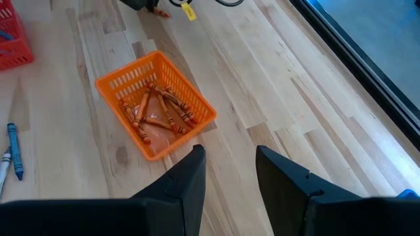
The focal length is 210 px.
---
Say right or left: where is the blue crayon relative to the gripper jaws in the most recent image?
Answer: left
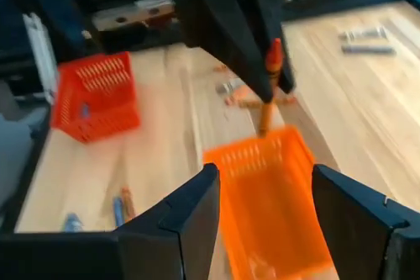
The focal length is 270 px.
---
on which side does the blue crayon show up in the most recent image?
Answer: left
